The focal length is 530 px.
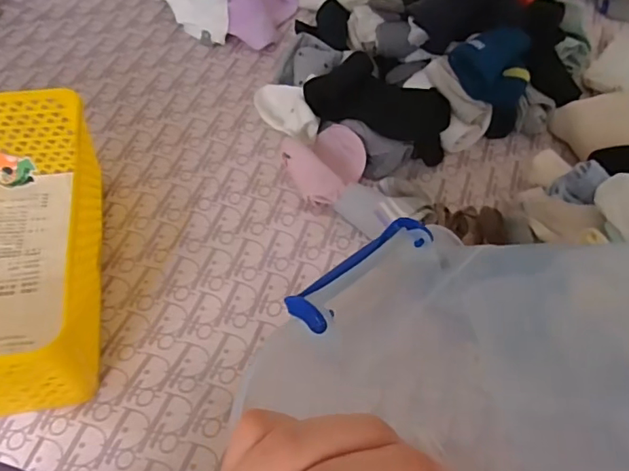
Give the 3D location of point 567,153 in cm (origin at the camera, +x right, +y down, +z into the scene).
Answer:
(30.5, -10.0, 63.8)

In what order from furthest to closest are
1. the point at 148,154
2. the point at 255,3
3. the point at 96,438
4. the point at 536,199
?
the point at 255,3 → the point at 148,154 → the point at 536,199 → the point at 96,438

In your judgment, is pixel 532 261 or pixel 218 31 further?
pixel 218 31

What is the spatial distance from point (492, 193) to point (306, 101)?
0.766 feet

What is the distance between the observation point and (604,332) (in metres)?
0.437

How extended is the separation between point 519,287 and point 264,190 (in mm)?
281

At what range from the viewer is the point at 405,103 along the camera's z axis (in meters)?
0.582

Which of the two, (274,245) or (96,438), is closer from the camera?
(96,438)

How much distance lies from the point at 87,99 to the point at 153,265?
0.843ft

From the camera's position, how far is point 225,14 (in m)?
0.688

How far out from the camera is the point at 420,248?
32.0cm

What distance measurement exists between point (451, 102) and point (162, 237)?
34.5cm

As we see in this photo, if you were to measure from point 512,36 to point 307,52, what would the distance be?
23.2 cm

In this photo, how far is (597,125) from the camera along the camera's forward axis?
23.44 inches

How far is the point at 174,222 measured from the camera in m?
0.553

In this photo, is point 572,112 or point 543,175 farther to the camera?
point 572,112

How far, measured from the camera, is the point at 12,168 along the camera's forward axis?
22.03 inches

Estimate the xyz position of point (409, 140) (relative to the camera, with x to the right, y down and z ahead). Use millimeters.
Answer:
(106, -106, 591)

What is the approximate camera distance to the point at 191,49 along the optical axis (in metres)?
0.703

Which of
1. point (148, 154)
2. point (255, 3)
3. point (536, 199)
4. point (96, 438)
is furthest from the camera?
point (255, 3)

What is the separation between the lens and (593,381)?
43.5cm

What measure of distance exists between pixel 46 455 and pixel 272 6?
0.613 metres

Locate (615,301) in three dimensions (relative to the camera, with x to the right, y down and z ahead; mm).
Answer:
(247, 54, 434)
